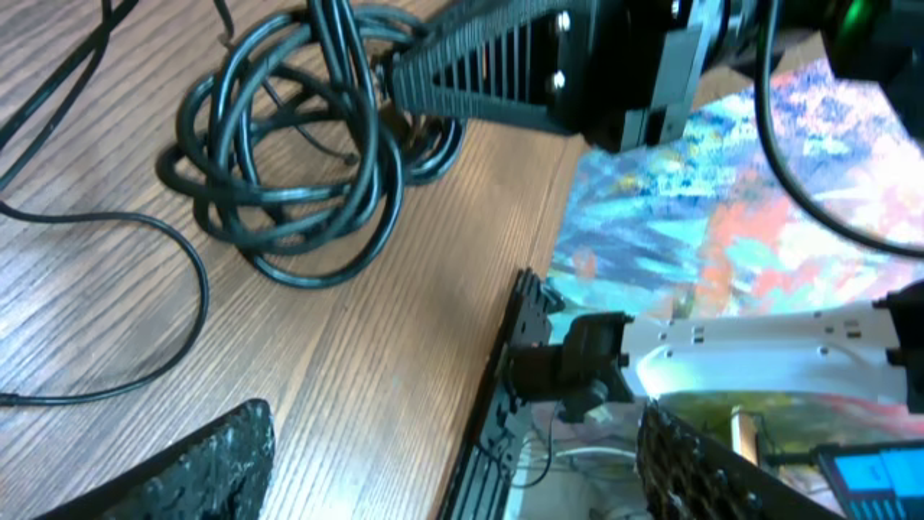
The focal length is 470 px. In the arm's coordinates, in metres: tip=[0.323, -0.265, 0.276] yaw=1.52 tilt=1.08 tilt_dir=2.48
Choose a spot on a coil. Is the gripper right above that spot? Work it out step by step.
Coil: at (289, 159)
Going straight down, the gripper lands at: (109, 426)
Offset right in the picture ≈ 0.082 m
Offset up in the picture ≈ 0.223 m
Picture right, in the arm's axes = (cos(yaw), sin(yaw)) = (cos(1.52), sin(1.52)) = (0.051, 0.999)
Picture up, in the arm's axes = (-sin(yaw), cos(yaw)) = (-0.999, 0.051)
Move = offset right * picture right + offset up * picture up = 0.082 * (0.051, 0.999) + 0.223 * (-0.999, 0.051) = (-0.219, 0.093) m
Target = tip + move = (0.323, -0.265) + (-0.219, 0.093) = (0.104, -0.172) m
Length of the move = sqrt((-0.219)^2 + 0.093^2) = 0.238 m
Lined up (within 0.02 m)? 0.238 >= 0.02, so no
